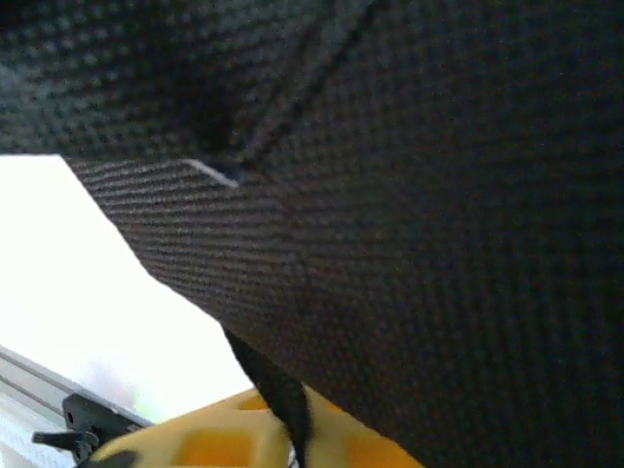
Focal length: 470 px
Say the depth of the point at (113, 182). In cm, please.
Somewhere near 6.0 centimetres.
Say the depth of the point at (440, 211). In cm, please.
Somewhere near 3.8 centimetres.
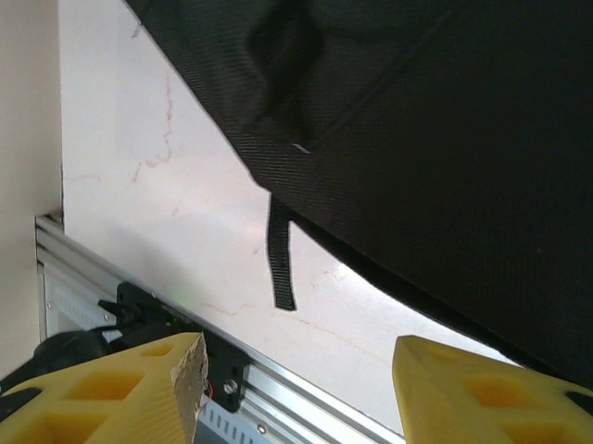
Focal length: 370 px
Say the depth of the point at (217, 327). In cm, please.
Somewhere near 36.7 centimetres.
Say the depth of the point at (193, 102). In cm, please.
Somewhere near 32.9 centimetres.
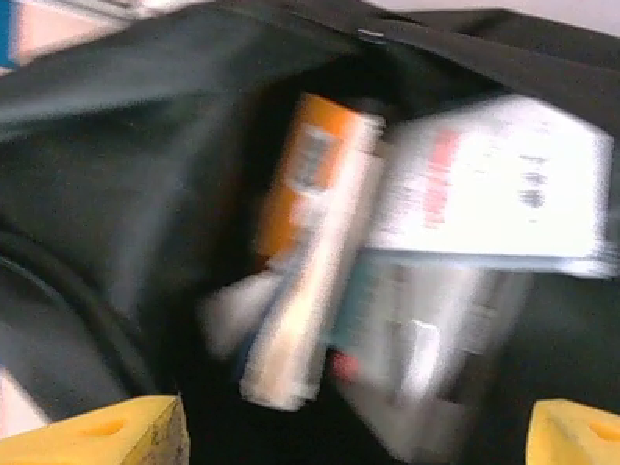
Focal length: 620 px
Say the depth of the point at (322, 286). In cm, please.
Somewhere near 29.7 centimetres.
Say the depth of the point at (372, 134). In cm, please.
Somewhere near 30.2 centimetres.
